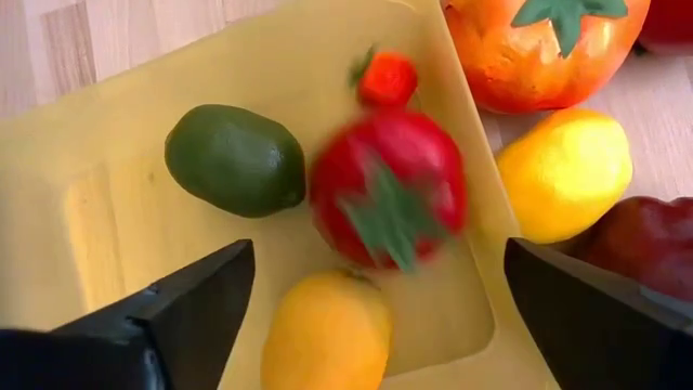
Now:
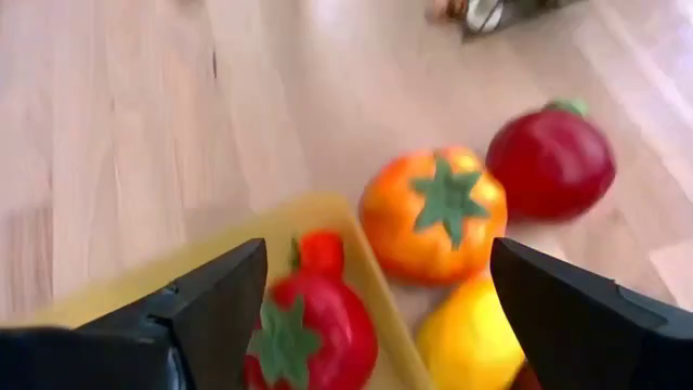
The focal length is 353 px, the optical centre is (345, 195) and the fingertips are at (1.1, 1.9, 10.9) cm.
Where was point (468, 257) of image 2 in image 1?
[577, 70]
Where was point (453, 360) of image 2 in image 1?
[531, 191]
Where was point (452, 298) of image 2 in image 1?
[540, 128]
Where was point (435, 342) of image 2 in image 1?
[511, 172]
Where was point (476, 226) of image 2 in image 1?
[601, 27]
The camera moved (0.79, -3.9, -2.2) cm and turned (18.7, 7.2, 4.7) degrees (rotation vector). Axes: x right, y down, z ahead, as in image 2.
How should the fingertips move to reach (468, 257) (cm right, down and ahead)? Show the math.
Match in image 1: (577, 70)
Lens distortion: small
With the camera's turn undone = (577, 70) rotated by (-18.7, -7.2, -4.7) degrees = (501, 180)
Disparity in y = 180 - 257 = -77 px
Pixels from centre = 180 - 195 = -15 px
Depth = (focal length · move down - pixels from centre · move ahead) / disparity = (353 · (-3.9) - (-15) · (-2.2)) / (-77) = (-1376.7 - 33) / (-77) = -1409.7 / (-77) = 18.3 cm
Right of the camera = (x - centre x) · depth / focal length = (468 - 345) · 18.3 / 353 = 6.4 cm
Down from the camera = (y - centre y) · depth / focal length = (257 - 195) · 18.3 / 353 = 3.2 cm
From the fingertips = (right, down, depth) - fingertips = (6.4, 3.2, 18.3) - (1.1, 1.9, 10.9) = (5.3, 1.3, 7.4) cm
Between the fingers? no
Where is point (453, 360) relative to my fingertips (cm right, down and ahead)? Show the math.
Match in image 1: (531, 191)
Lens distortion: small
With the camera's turn undone = (531, 191) rotated by (-18.7, -7.2, -4.7) degrees = (488, 293)
Disparity in y = 293 - 360 = -67 px
Pixels from centre = 293 - 195 = 98 px
Depth = (focal length · move down - pixels from centre · move ahead) / disparity = (353 · (-3.9) - 98 · (-2.2)) / (-67) = (-1376.7 - (-215.6)) / (-67) = -1161.1 / (-67) = 17.3 cm
Right of the camera = (x - centre x) · depth / focal length = (453 - 345) · 17.3 / 353 = 5.3 cm
Down from the camera = (y - centre y) · depth / focal length = (360 - 195) · 17.3 / 353 = 8.1 cm
From the fingertips = (right, down, depth) - fingertips = (5.3, 8.1, 17.3) - (1.1, 1.9, 10.9) = (4.2, 6.2, 6.4) cm
Between the fingers? no
